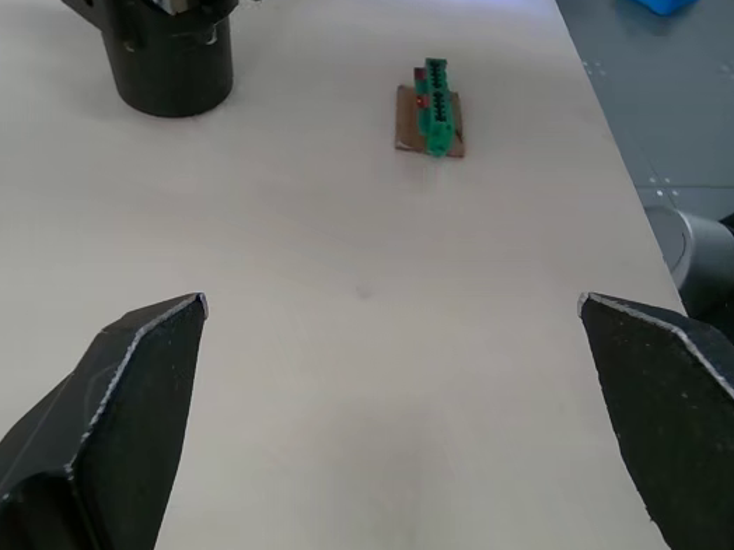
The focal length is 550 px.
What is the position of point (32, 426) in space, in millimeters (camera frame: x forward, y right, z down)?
(62, -38, 17)

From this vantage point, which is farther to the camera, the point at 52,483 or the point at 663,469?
the point at 663,469

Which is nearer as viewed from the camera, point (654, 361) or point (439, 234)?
point (654, 361)

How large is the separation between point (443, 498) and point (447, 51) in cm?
20.1

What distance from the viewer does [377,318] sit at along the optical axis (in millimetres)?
172

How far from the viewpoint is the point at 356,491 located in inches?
5.57

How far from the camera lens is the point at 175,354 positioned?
0.087 metres

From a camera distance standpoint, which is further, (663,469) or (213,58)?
(213,58)

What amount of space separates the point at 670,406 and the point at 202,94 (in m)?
0.190

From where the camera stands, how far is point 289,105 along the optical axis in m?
0.224

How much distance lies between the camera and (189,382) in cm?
9.4

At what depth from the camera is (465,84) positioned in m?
0.246

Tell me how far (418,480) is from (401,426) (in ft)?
0.049

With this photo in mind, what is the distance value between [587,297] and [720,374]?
32 mm

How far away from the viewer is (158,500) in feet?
0.254

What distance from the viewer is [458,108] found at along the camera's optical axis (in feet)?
0.769

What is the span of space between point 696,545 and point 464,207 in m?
0.145

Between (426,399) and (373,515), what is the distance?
0.116 ft

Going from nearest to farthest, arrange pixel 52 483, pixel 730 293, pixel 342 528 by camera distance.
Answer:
1. pixel 52 483
2. pixel 342 528
3. pixel 730 293

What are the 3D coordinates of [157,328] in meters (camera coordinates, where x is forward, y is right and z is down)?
(0.079, -0.030, 0.008)

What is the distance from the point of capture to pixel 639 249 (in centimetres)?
20.3

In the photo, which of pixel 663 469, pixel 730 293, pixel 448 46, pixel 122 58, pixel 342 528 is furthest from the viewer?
pixel 730 293

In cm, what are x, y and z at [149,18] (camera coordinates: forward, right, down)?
(17.8, -7.1, -8.4)
